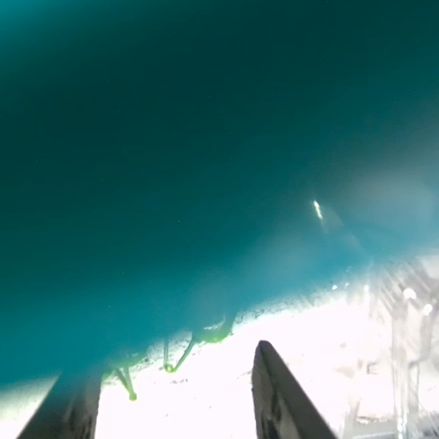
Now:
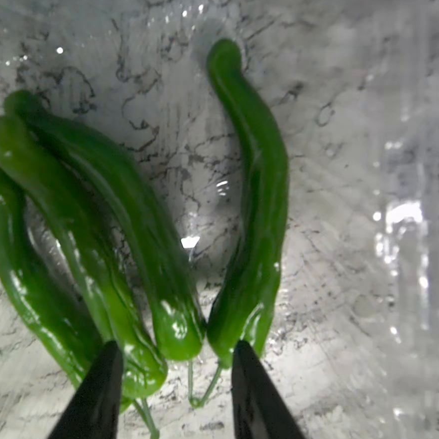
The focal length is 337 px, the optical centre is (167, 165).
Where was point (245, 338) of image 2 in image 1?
moved
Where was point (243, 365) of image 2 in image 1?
on the gripper
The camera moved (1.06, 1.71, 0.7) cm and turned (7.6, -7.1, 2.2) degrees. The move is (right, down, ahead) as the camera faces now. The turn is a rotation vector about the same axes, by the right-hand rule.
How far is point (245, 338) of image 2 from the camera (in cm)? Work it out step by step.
Same point in image 1: it moved, so can't triangulate
Estimated depth ≈ 10.7 cm
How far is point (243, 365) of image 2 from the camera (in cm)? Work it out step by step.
Same point in image 1: it moves with the camera, so can't triangulate
Estimated depth ≈ 8.2 cm
